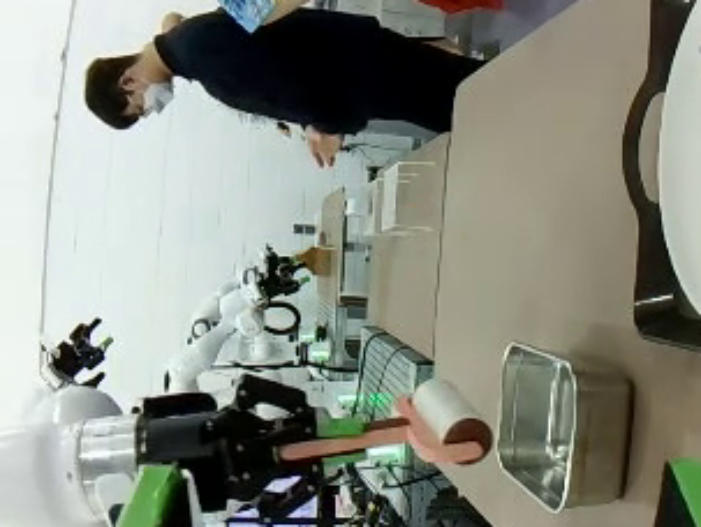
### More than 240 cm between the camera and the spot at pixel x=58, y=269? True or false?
true

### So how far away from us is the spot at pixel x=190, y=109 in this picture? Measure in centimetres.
419

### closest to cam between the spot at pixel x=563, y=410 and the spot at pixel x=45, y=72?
spot at pixel x=563, y=410

